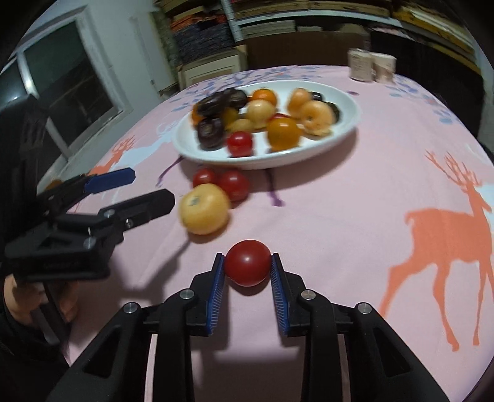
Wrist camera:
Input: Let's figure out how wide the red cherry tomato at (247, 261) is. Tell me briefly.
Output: 2.7 centimetres wide.
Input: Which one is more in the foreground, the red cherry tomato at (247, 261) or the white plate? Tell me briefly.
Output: Should be the red cherry tomato.
